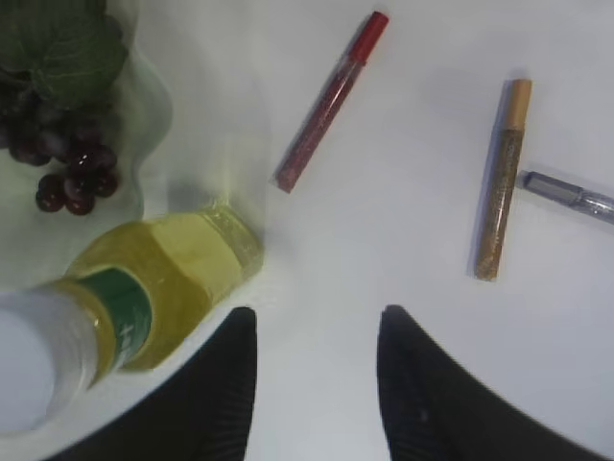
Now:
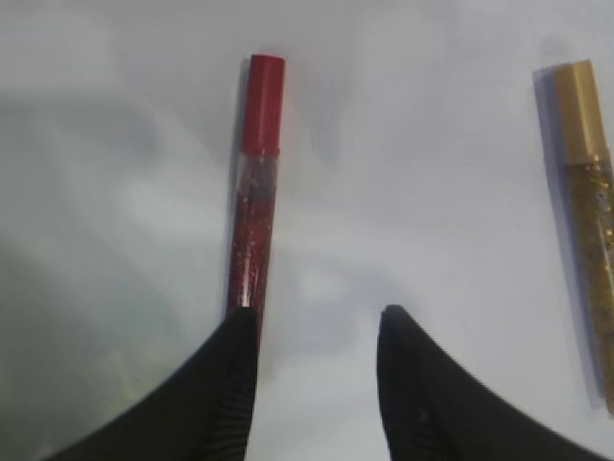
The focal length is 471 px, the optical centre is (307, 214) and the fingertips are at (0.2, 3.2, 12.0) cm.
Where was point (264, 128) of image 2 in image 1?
[364, 48]
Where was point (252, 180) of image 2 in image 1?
[346, 71]
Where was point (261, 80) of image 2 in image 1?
[373, 24]
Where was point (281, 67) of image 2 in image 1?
[386, 22]
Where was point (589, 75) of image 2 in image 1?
[529, 88]
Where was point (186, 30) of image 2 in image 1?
out of view
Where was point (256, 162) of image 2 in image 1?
[353, 62]
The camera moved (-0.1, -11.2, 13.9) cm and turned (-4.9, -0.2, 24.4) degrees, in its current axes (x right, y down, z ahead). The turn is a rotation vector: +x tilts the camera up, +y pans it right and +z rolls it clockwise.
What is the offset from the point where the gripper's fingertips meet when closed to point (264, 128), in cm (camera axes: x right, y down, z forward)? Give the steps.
Match in image 1: (364, 48)
Lens distortion: small
With the camera's turn undone = (364, 48) rotated by (4.9, 0.2, -24.4) degrees = (283, -7)
Parallax in y = -7 - 128 = -135 px
Pixels from centre = -7 - 214 = -221 px
Depth = (focal length * move down - pixels from centre * move ahead) / parallax = (471 * (-11.2) - (-221) * 13.9) / (-135) = (-5275.2 - (-3071.9)) / (-135) = -2203.3 / (-135) = 16.3 cm
Right of the camera = (x - centre x) * depth / focal length = (264 - 307) * 16.3 / 471 = -1.5 cm
Down from the camera = (y - centre y) * depth / focal length = (128 - 214) * 16.3 / 471 = -3.0 cm
From the fingertips = (right, down, depth) - fingertips = (-1.5, -3.0, 16.3) - (0.2, 3.2, 12.0) = (-1.7, -6.2, 4.3) cm
Between the fingers? no
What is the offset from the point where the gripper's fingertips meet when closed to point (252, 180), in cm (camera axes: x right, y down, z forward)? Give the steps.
Match in image 1: (346, 71)
Lens distortion: small
With the camera's turn undone = (346, 71) rotated by (4.9, 0.2, -24.4) degrees = (276, 23)
Parallax in y = 23 - 180 = -157 px
Pixels from centre = 23 - 214 = -191 px
Depth = (focal length * move down - pixels from centre * move ahead) / parallax = (471 * (-11.2) - (-191) * 13.9) / (-157) = (-5275.2 - (-2654.9)) / (-157) = -2620.3 / (-157) = 16.7 cm
Right of the camera = (x - centre x) * depth / focal length = (252 - 307) * 16.7 / 471 = -2.0 cm
Down from the camera = (y - centre y) * depth / focal length = (180 - 214) * 16.7 / 471 = -1.2 cm
From the fingertips = (right, down, depth) - fingertips = (-2.0, -1.2, 16.7) - (0.2, 3.2, 12.0) = (-2.2, -4.4, 4.7) cm
Between the fingers? no
